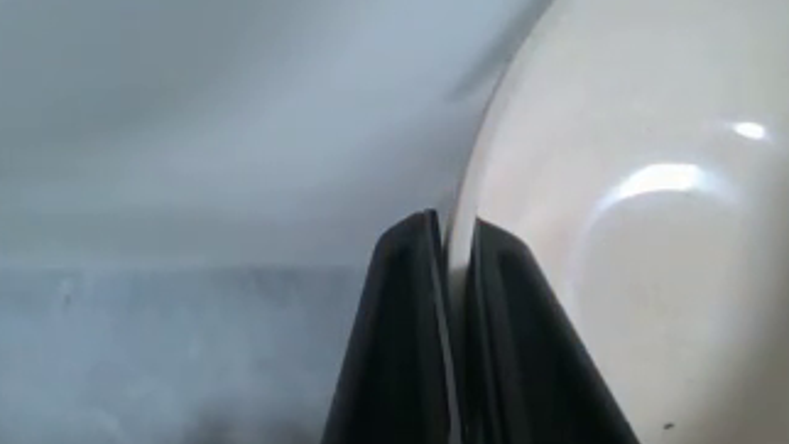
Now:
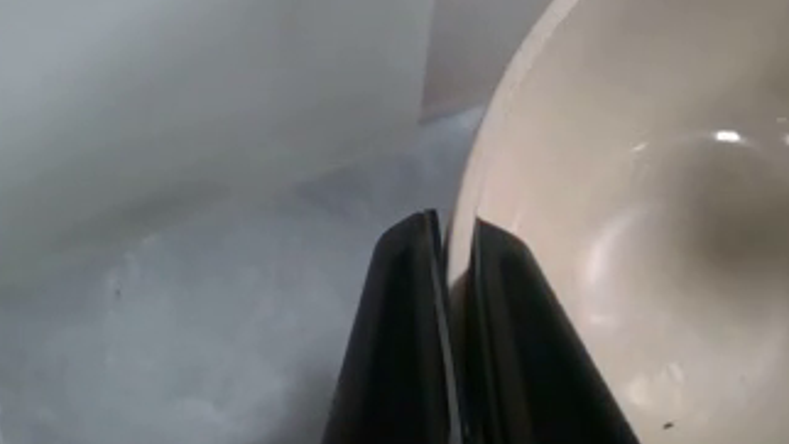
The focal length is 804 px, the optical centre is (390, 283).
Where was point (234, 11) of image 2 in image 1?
[325, 173]
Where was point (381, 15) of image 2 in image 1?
[404, 196]
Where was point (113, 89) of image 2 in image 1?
[212, 188]
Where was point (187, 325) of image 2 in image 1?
[118, 346]
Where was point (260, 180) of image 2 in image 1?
[239, 257]
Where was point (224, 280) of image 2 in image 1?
[162, 318]
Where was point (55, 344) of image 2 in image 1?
out of view
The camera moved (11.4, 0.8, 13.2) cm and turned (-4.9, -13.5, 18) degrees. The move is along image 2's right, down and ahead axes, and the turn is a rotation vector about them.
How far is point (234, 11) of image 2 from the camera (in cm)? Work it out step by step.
Same point in image 1: (325, 173)
Lens distortion: small
Without the rotation = (325, 173) rotated by (4.9, 13.5, -18) degrees = (470, 98)
Disparity in x = 470 - 234 = 236 px
Pixels from centre = 470 - 390 = 80 px
Depth = (focal length * move right - pixels from centre * move ahead) / disparity = (804 * 11.4 - 80 * 13.2) / 236 = (9165.6 - 1056) / 236 = 8109.6 / 236 = 34.4 cm
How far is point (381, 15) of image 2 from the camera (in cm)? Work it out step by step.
Same point in image 1: (404, 196)
Lens distortion: small
Without the rotation = (404, 196) rotated by (4.9, 13.5, -18) degrees = (556, 92)
Disparity in x = 556 - 381 = 175 px
Pixels from centre = 556 - 390 = 166 px
Depth = (focal length * move right - pixels from centre * move ahead) / disparity = (804 * 11.4 - 166 * 13.2) / 175 = (9165.6 - 2191.2) / 175 = 6974.4 / 175 = 39.9 cm
